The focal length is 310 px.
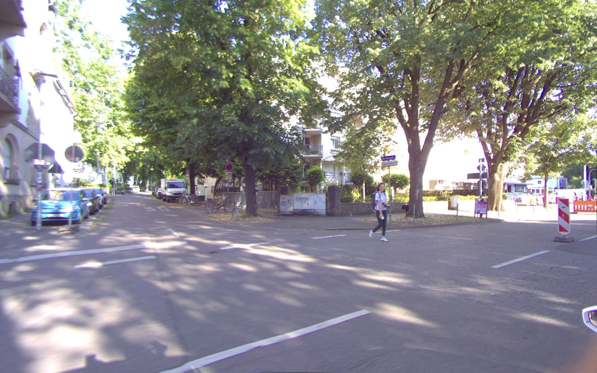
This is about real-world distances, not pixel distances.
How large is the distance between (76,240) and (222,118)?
25.1ft

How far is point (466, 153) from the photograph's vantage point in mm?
52761

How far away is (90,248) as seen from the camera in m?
7.83

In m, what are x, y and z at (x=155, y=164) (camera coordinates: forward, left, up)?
(55.71, 26.54, 4.27)

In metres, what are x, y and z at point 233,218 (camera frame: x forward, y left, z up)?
(14.72, 3.22, -1.35)

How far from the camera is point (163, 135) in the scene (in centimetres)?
2446

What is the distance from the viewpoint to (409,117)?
1575 cm

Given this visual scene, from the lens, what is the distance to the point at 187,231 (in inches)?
405

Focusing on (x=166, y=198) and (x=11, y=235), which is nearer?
(x=11, y=235)

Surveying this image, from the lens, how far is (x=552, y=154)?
26589 mm

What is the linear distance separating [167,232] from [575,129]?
1260 inches

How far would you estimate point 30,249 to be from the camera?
8.05 meters

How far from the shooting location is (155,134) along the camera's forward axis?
26856 mm

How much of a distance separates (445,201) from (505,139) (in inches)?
225

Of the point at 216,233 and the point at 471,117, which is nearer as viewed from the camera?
the point at 216,233

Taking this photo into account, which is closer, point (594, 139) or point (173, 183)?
point (594, 139)

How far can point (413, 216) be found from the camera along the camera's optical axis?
1507 centimetres

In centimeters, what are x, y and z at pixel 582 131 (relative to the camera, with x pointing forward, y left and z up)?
(2633, -2424, 478)

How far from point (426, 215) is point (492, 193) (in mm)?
9278

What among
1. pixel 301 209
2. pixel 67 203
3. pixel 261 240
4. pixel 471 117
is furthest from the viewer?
pixel 471 117

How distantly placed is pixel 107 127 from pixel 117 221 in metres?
35.6

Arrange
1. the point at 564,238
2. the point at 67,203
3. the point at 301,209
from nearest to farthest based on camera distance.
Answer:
the point at 564,238 < the point at 67,203 < the point at 301,209

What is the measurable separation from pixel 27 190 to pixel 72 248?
573 inches
